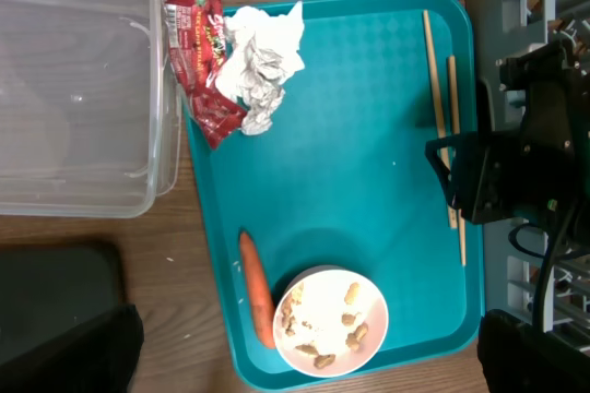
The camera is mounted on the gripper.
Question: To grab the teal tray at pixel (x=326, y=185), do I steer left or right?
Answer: right

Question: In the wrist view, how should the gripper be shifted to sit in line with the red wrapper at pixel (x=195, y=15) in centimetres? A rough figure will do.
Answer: left: 10 / up: 8

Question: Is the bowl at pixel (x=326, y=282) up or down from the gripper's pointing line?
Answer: down

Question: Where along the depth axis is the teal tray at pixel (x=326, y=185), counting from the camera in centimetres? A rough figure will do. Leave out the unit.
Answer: 38

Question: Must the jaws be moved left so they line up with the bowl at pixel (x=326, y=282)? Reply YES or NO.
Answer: NO

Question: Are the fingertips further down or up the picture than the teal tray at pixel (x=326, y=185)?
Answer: down

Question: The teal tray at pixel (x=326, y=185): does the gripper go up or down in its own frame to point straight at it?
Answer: down

